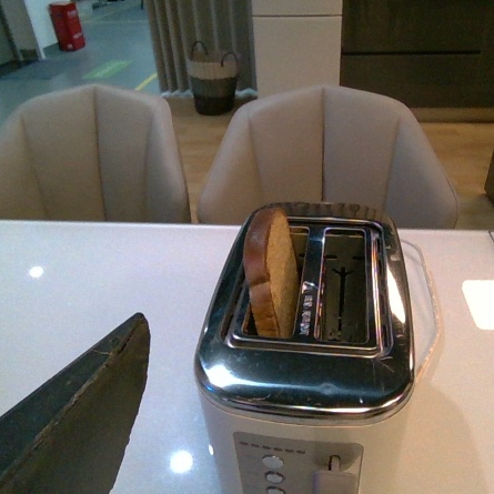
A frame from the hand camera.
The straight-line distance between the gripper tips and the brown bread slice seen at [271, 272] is 24.3 centimetres.
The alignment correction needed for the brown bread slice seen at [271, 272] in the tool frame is 2.6 centimetres to the left and 12.8 centimetres down.
